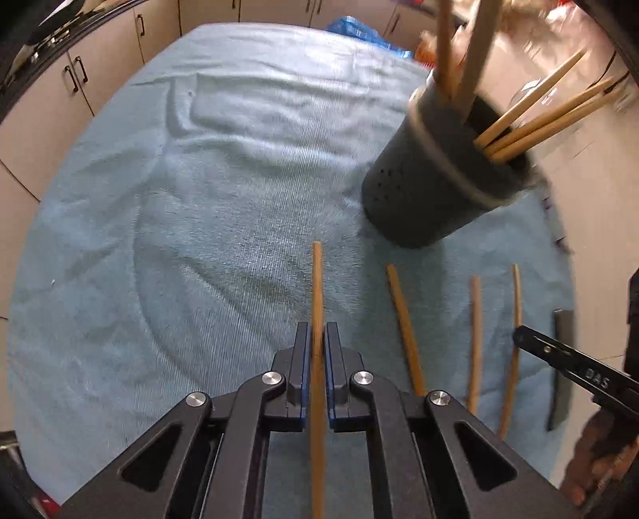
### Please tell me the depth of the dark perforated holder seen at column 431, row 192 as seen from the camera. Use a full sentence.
The distance from the camera to the dark perforated holder seen at column 431, row 192 is 10.5 centimetres.

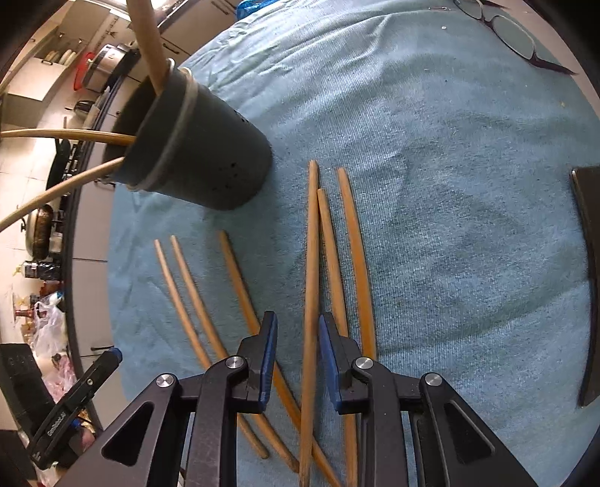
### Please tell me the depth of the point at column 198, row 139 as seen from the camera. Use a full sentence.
The distance from the camera to the point at column 198, row 139 is 10.1 centimetres.

